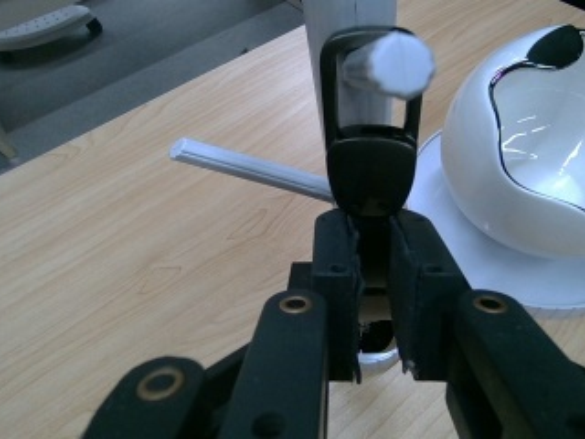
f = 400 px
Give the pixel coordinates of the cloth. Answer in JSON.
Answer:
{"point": null}
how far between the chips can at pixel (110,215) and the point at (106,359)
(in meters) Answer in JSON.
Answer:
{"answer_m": null}
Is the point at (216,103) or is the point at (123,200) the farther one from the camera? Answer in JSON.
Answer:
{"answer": "point at (216,103)"}
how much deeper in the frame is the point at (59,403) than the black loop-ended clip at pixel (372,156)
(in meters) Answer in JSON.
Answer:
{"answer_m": 0.154}
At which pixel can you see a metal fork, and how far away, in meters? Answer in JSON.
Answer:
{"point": null, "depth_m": null}
